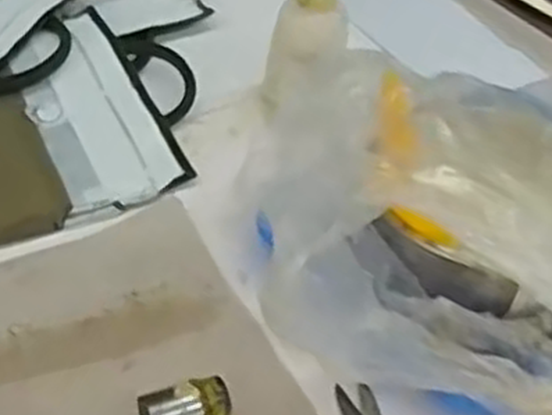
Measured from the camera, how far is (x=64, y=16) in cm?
81.3

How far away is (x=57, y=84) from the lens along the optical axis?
75.5 cm

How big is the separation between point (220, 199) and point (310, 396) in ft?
0.570

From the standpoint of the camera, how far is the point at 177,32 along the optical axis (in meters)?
0.836

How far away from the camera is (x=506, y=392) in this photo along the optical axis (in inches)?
20.79

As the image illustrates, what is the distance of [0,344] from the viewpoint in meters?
0.576

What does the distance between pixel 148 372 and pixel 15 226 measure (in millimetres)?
164

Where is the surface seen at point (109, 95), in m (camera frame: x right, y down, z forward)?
(-0.141, -0.095, 0.757)

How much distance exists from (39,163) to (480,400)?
1.203 ft

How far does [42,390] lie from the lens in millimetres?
552

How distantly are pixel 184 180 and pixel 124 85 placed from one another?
4.60 inches

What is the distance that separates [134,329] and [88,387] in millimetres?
56

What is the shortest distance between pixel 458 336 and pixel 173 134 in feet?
0.933

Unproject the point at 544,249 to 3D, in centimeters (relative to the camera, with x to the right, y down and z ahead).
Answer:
(12.7, 2.0, 46.6)

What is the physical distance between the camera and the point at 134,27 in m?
0.829

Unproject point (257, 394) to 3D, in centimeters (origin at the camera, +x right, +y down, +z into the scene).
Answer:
(-1.2, 11.5, 57.0)

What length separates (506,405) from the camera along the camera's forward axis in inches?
20.90

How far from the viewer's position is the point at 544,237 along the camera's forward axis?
1.541ft
